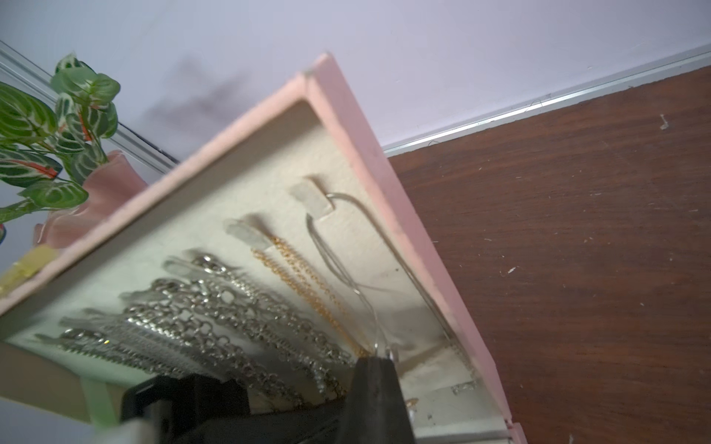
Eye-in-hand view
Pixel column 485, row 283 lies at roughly 24.5 cm from the camera.
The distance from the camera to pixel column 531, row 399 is 18.8 cm.
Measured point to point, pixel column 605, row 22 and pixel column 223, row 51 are 49.9 cm apart.
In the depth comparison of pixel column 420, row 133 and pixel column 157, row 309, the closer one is pixel column 157, row 309.
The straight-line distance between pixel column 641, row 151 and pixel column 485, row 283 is 19.1 cm.
